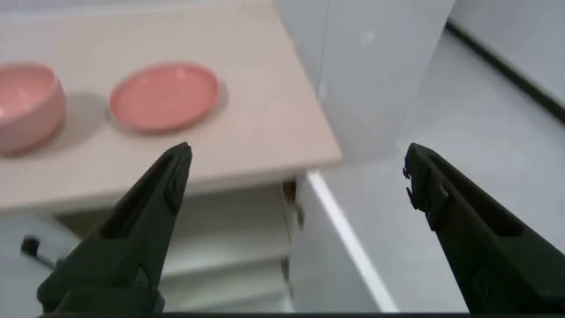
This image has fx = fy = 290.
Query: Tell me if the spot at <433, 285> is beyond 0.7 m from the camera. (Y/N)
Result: Y
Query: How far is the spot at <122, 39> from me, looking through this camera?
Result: 61.1 cm
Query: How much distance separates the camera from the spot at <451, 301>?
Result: 98.4 cm
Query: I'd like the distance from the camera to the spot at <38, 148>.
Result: 39.3 cm
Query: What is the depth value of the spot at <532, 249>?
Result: 7.2 cm
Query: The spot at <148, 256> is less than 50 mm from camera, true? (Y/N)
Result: N
